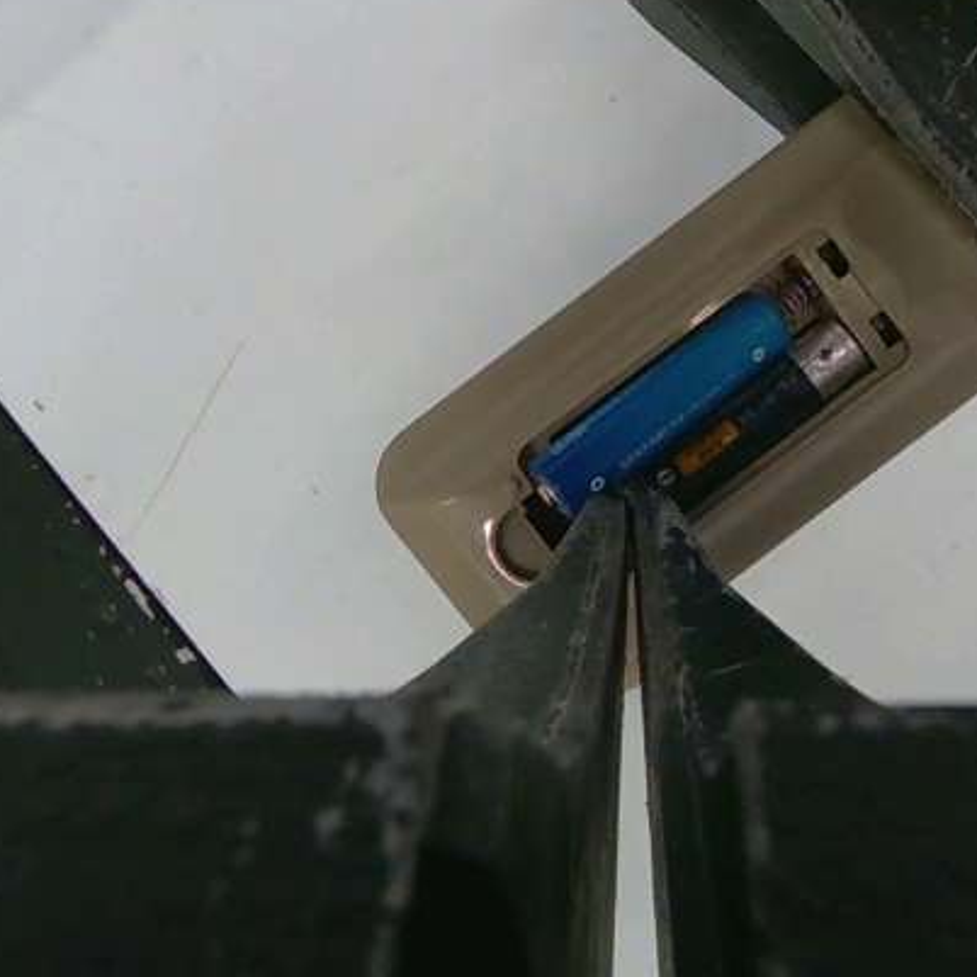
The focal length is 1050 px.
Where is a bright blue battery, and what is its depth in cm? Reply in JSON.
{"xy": [620, 436], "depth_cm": 14.7}
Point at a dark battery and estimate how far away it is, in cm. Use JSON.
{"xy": [820, 368], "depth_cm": 15.0}
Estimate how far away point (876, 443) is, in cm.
15.3
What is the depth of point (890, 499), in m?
0.321
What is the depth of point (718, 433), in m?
0.150
